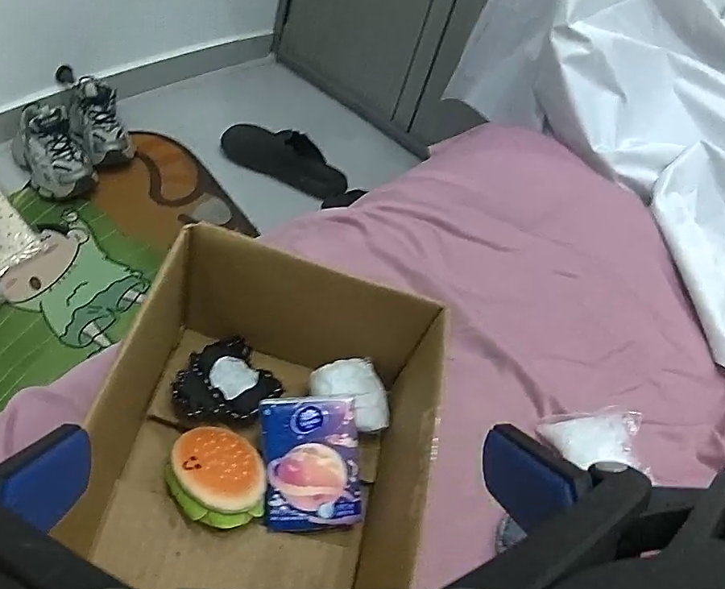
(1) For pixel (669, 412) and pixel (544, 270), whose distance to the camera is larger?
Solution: Pixel (544, 270)
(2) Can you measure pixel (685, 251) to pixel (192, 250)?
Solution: 495 millimetres
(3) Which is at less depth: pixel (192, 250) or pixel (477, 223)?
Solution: Pixel (192, 250)
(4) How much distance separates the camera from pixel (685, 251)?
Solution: 560 millimetres
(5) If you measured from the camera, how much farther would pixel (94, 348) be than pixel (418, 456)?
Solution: 553 millimetres
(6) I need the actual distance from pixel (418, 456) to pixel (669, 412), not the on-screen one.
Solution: 275 millimetres
